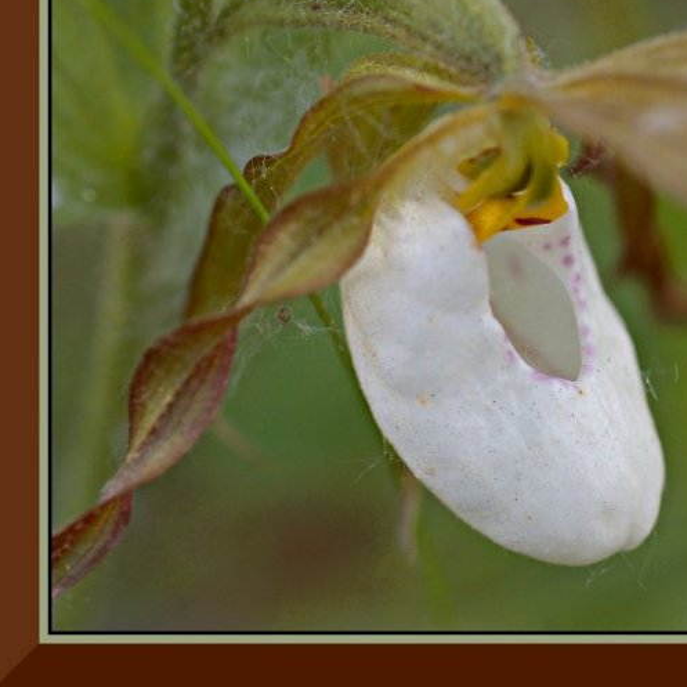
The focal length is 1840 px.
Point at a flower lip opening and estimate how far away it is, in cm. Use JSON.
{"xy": [534, 307], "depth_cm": 10.3}
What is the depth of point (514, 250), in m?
0.103
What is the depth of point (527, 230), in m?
0.101
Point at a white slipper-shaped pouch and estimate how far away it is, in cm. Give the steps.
Location: (505, 380)
Opposite edges: (386, 203), (624, 549)
Apparent span = √((624 - 386)² + (549 - 203)²) = 420 px
Actual span ≈ 2.2 cm
Distance = focal length × actual span / apparent span = 1840 × 2.2 / 420 = 9.6 cm
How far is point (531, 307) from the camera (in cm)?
10.3
